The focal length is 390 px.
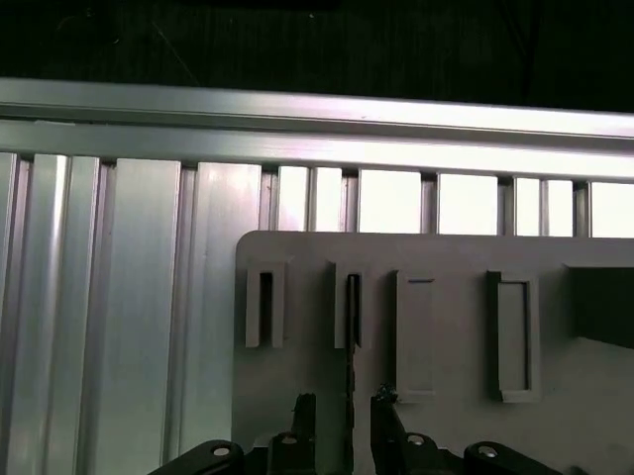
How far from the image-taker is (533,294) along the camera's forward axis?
17.6 centimetres

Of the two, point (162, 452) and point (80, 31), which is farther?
point (80, 31)

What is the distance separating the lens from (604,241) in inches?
7.58

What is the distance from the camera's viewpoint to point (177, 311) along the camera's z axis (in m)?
0.185

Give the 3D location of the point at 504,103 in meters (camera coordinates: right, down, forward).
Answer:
(0.503, -0.371, 1.041)

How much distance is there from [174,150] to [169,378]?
109 mm

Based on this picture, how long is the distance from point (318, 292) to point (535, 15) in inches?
41.67

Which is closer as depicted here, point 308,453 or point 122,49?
point 308,453

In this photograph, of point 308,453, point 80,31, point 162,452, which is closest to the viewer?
point 308,453

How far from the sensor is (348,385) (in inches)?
6.85

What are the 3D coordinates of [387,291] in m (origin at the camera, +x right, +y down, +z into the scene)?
(0.033, 0.023, 0.184)

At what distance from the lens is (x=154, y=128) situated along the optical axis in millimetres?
191

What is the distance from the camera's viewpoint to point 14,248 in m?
0.183

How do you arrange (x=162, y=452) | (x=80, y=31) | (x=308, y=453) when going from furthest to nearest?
(x=80, y=31) → (x=162, y=452) → (x=308, y=453)

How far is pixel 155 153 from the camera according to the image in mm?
190

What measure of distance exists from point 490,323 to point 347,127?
0.117 meters

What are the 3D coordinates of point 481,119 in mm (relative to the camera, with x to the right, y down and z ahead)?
(83, -62, 197)

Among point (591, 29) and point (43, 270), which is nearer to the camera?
point (43, 270)

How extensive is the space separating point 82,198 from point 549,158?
23.3 cm

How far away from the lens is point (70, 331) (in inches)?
7.16

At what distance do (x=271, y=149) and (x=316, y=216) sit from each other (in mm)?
39

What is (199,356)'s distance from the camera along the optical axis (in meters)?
0.183

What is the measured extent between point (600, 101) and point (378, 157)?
3.879 feet
